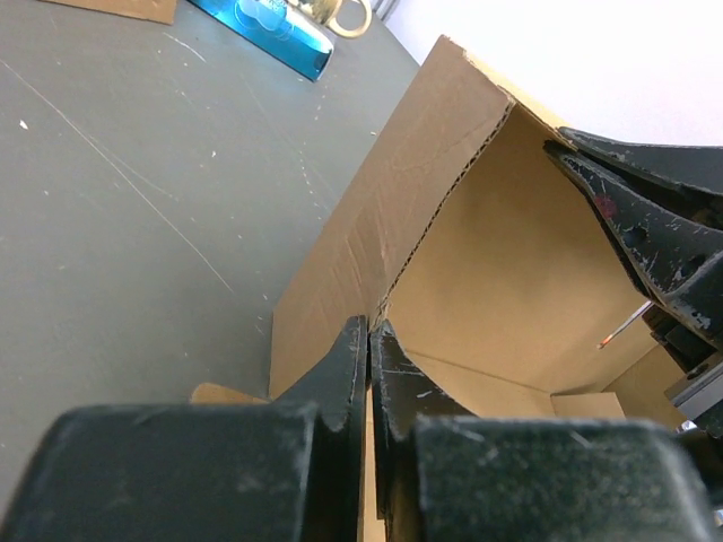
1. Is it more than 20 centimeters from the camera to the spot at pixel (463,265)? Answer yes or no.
Yes.
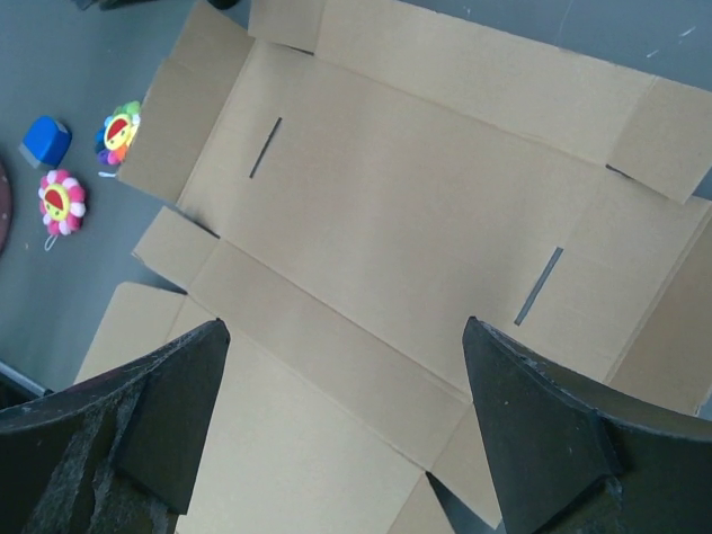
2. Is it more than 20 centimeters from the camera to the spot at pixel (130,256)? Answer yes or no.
Yes.
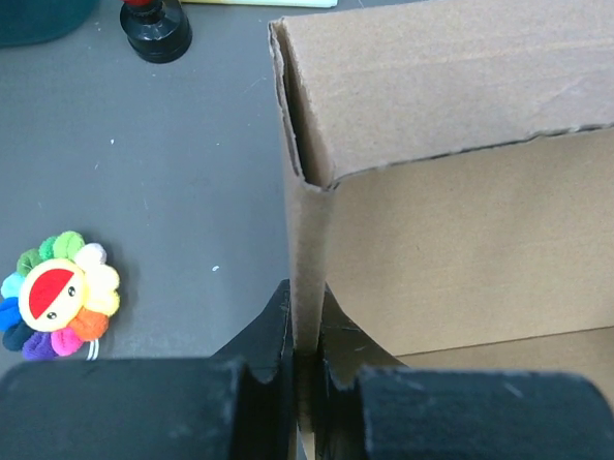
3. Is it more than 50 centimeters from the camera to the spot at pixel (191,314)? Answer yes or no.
No.
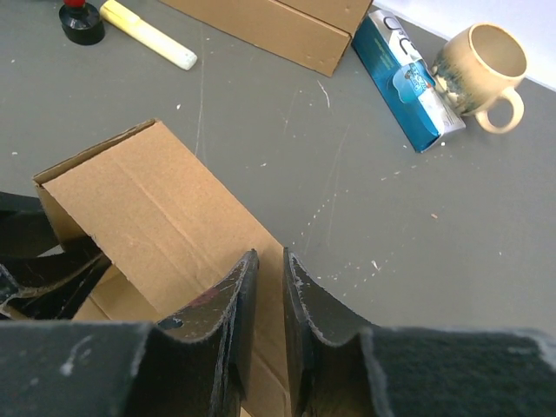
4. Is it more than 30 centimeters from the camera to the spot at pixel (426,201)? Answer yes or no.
Yes.
